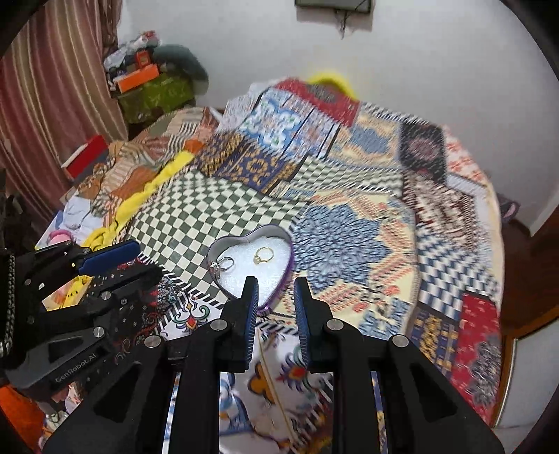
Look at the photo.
1. Can you estimate how far the patchwork bedspread @ 349,227 is from the spot at 245,228?
Estimated: 14.2 centimetres.
2. Can you estimate how far the spot at 194,80 is from the heart-shaped tin @ 213,244?
Estimated: 163.3 centimetres.
3. Can you estimate how far the spot at 168,334 is from the spot at 175,357?
Estimated: 18.8 centimetres.
4. Can you estimate how far the spot at 286,160 is from the spot at 318,111?
Estimated: 20.9 centimetres.
